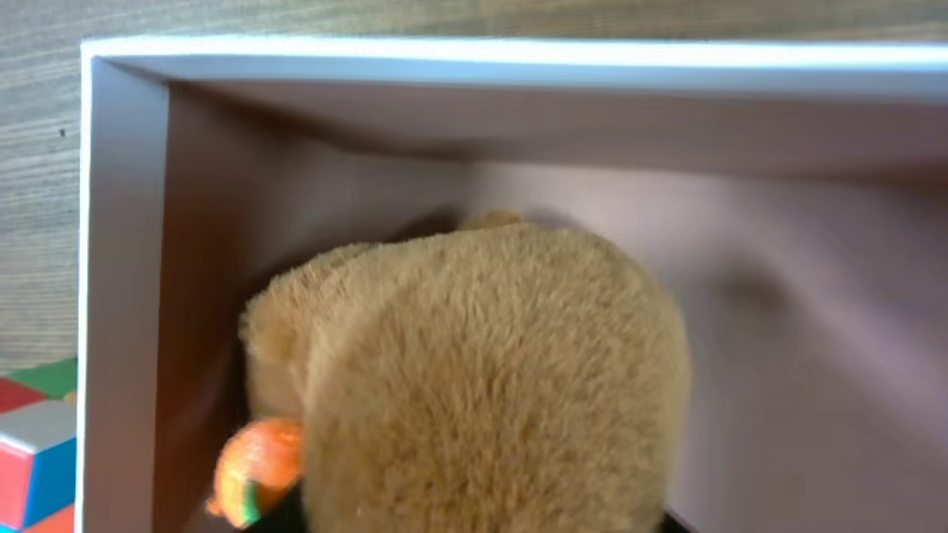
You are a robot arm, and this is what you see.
Question: How far left or right should I steer the arm to line up with the coloured cube seen at (37, 427)?
Answer: Something like 5.2 in left.

Question: From the fingertips, how far forward (along the gripper axis) is the coloured cube seen at (37, 427)?
Answer: 1.5 in more.

Question: How far the fingers are from the brown plush?
Answer: approx 1.2 in

